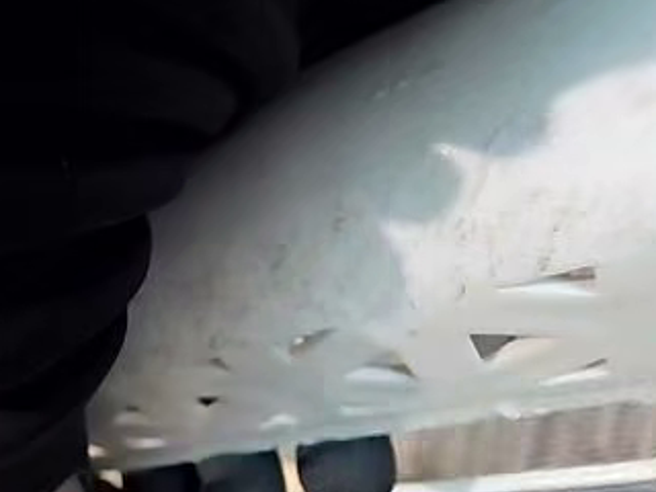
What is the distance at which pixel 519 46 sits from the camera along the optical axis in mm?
64

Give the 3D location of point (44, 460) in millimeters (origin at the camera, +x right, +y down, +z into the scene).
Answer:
(-32, 24, 64)

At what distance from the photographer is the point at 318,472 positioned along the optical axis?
100 mm

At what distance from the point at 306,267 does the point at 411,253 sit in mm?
11

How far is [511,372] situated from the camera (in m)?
0.079

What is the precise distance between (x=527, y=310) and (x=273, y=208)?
0.098ft

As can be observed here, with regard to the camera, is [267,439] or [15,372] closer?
[15,372]

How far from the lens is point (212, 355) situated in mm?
77

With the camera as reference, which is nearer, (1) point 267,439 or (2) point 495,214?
(2) point 495,214

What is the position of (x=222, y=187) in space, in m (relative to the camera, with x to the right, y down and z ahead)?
(-0.012, -0.006, 0.070)

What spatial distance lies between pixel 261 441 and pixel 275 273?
0.035 metres

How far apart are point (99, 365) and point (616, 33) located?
5.8cm

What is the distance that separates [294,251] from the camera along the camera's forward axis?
2.74 inches

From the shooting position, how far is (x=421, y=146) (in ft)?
0.215

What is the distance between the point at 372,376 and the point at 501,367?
16 mm

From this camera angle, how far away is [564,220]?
0.066 meters

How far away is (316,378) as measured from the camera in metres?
0.079

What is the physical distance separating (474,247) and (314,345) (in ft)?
0.070

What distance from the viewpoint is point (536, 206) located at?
65mm

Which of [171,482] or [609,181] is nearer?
[609,181]

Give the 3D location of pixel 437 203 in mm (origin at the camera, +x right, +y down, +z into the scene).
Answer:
(11, -4, 67)
